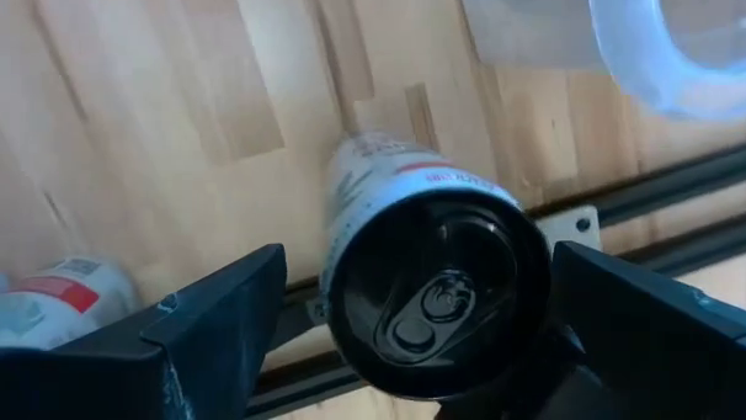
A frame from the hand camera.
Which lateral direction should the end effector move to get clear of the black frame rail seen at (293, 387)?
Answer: Right
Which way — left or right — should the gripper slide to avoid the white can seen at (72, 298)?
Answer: Right
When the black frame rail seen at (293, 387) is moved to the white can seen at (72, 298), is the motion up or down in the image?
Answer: Up
